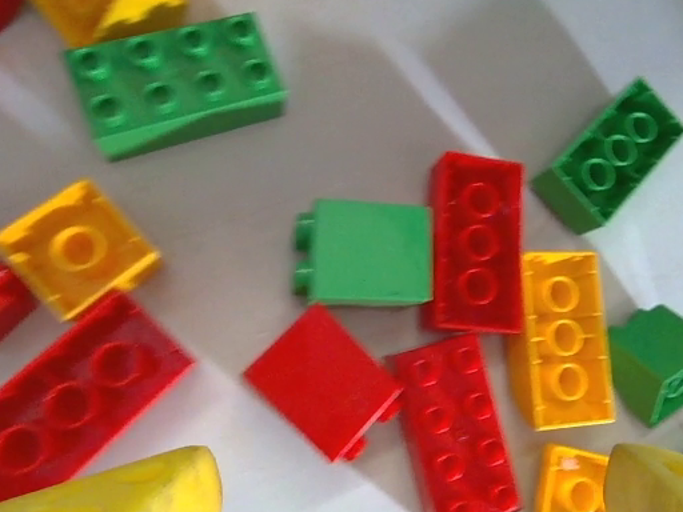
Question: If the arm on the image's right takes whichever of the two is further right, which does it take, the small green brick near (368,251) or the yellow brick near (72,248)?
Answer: the small green brick

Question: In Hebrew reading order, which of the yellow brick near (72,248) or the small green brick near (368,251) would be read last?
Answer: the yellow brick

